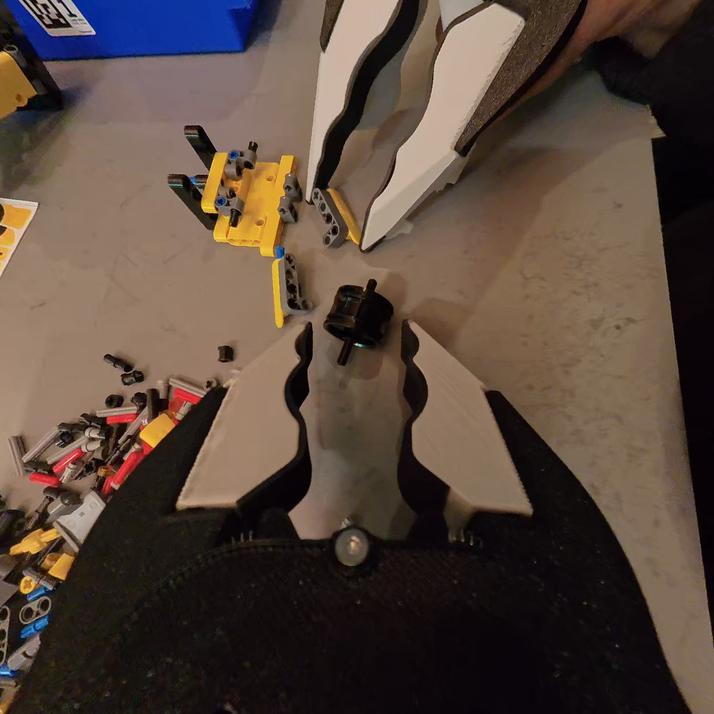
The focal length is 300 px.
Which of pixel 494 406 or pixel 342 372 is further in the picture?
pixel 342 372

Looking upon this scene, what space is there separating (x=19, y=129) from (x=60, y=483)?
0.276 meters

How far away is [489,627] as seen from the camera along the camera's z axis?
0.141 ft

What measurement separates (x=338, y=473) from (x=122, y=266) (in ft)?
0.613

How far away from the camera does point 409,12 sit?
123 millimetres

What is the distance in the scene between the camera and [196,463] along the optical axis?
0.071 m

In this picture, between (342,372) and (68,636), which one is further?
(342,372)

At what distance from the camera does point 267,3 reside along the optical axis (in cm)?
24.0

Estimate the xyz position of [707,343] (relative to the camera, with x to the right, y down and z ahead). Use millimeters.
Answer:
(164, -7, 140)

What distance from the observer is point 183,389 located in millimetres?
161

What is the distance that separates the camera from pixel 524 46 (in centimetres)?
10.5

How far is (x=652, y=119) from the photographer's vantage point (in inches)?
6.98

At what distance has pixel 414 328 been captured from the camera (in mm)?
125

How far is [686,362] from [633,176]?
0.108m

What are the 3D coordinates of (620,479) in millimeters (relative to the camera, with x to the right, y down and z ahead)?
(117, 54, 133)

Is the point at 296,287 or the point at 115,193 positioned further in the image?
the point at 115,193

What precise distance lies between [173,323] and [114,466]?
3.19 inches
